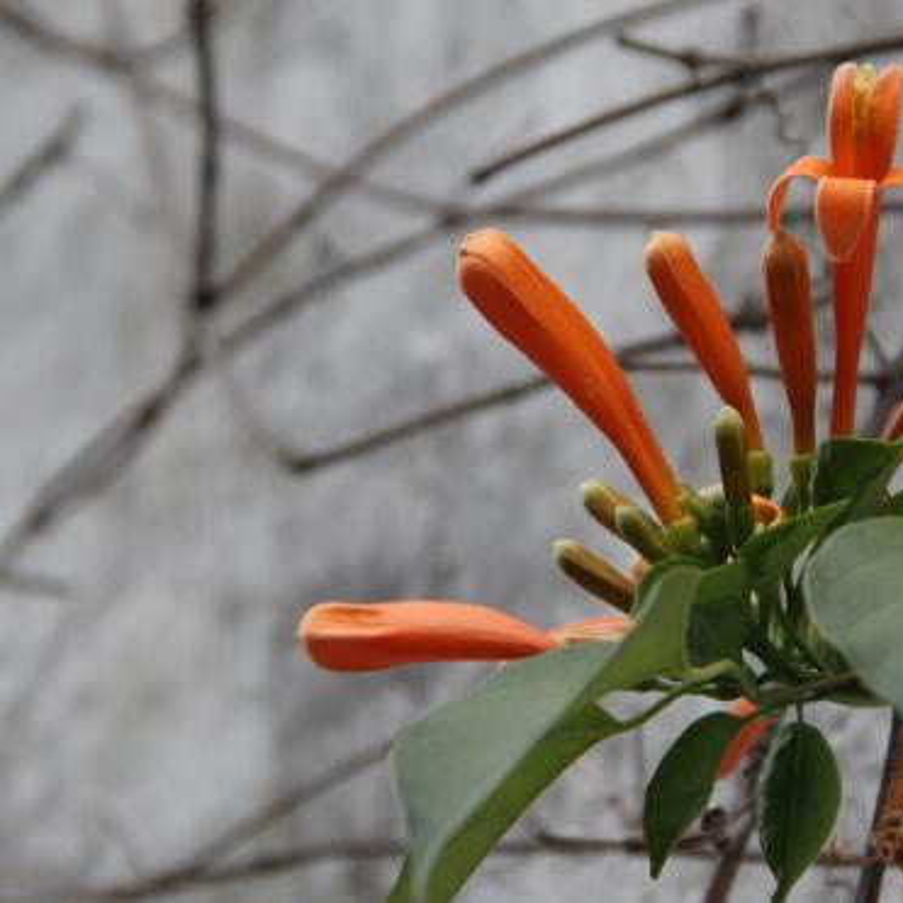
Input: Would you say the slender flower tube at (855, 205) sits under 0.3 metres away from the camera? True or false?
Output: false
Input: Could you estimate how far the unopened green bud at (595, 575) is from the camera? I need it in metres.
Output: 0.500
